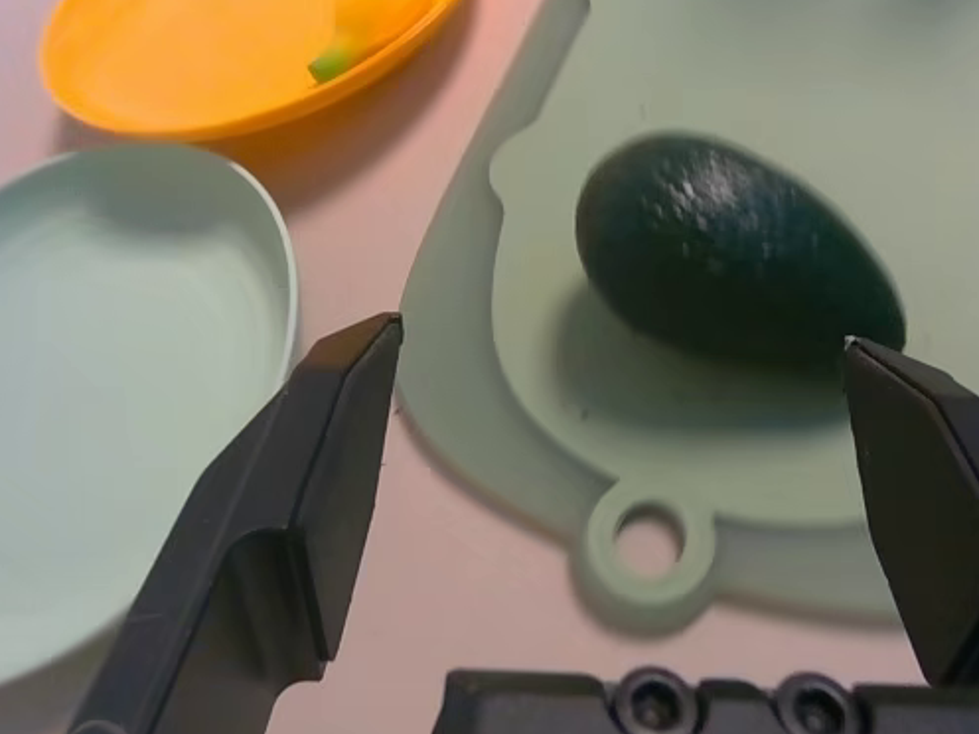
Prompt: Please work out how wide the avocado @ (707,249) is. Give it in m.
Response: ~0.048 m

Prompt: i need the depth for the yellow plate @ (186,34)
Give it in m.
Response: ~0.362 m

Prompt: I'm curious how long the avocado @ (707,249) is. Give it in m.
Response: ~0.086 m

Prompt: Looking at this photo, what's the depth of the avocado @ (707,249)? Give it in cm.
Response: ~18.0 cm

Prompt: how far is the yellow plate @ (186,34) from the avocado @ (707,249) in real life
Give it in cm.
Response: ~29.7 cm

